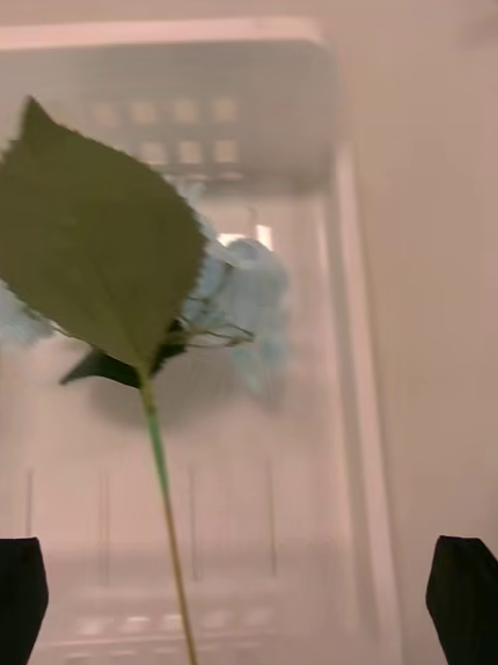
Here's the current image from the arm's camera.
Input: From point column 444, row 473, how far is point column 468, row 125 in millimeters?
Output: About 273 millimeters apart.
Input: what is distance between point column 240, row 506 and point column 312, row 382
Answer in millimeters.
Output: Just about 96 millimeters.
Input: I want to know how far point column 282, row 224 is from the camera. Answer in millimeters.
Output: 340 millimeters, roughly.
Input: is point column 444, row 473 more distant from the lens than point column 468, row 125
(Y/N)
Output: N
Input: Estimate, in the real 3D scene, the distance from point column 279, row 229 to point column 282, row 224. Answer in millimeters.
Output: Just about 5 millimeters.
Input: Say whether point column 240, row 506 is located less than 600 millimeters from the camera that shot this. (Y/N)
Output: Y
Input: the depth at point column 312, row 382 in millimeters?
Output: 320 millimeters.
